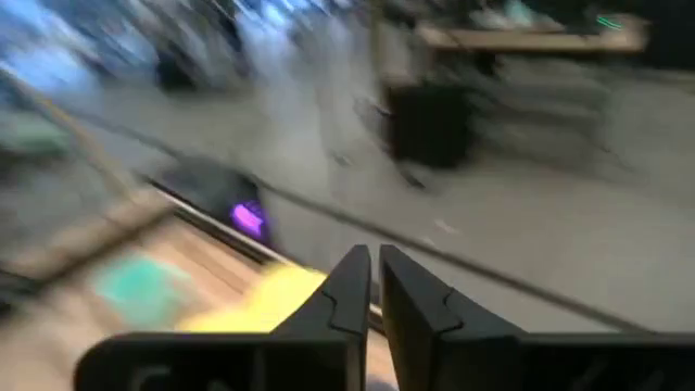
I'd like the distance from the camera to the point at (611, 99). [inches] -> about 114.6 inches
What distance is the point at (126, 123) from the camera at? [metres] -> about 3.542 metres
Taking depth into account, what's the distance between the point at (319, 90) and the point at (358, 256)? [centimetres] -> about 395.8 centimetres
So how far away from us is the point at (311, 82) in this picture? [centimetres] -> about 409.8 centimetres
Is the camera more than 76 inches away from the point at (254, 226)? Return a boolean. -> false
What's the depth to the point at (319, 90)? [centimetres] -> about 385.8 centimetres
